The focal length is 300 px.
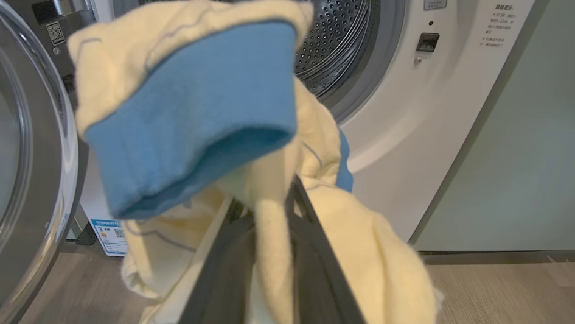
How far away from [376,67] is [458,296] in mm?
535

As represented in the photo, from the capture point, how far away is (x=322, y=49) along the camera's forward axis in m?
0.399

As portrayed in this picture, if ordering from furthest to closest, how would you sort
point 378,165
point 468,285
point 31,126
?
point 468,285, point 378,165, point 31,126

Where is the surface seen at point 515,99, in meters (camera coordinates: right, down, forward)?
(0.296, -0.081, 0.386)

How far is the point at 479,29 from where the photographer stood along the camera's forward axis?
1.055 ft

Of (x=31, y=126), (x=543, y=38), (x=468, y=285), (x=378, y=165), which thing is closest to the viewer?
(x=31, y=126)

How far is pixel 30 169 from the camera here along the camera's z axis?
26.1 cm

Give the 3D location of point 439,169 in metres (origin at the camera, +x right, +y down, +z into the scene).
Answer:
(0.232, 0.012, 0.466)

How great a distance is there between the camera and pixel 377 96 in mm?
399

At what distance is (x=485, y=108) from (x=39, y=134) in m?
0.503

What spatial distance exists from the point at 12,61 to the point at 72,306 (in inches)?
21.57

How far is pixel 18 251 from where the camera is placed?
0.813 ft

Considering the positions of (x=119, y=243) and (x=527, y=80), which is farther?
(x=119, y=243)

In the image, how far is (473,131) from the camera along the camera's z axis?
41.9cm

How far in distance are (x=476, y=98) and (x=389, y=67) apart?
120 millimetres

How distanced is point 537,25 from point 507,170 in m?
0.231

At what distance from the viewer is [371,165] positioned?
45.2 centimetres

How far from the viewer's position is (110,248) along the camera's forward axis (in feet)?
1.930

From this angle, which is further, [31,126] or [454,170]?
[454,170]

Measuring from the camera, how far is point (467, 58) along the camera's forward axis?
345 millimetres

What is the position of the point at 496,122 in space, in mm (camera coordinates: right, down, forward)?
(285, -54, 409)

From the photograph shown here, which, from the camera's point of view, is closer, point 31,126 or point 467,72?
point 31,126

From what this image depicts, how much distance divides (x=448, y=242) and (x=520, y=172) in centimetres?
19.3
